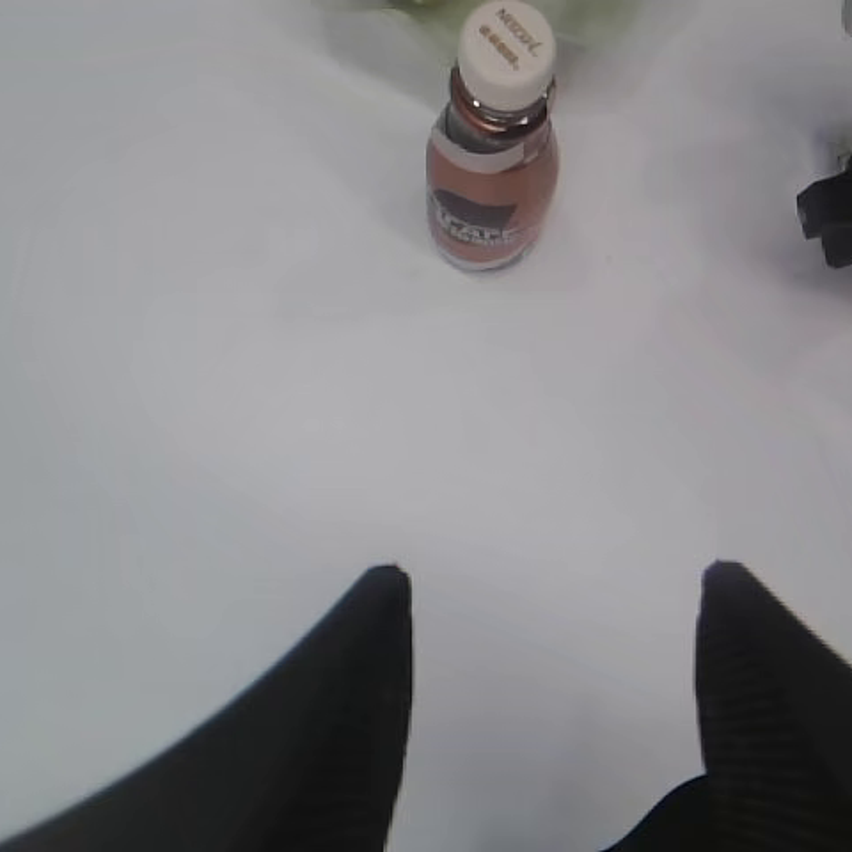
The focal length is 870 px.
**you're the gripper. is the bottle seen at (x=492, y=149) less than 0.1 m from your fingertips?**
no

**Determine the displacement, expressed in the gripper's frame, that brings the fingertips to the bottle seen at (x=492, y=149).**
0.021 m left; 0.042 m up; 0.234 m forward

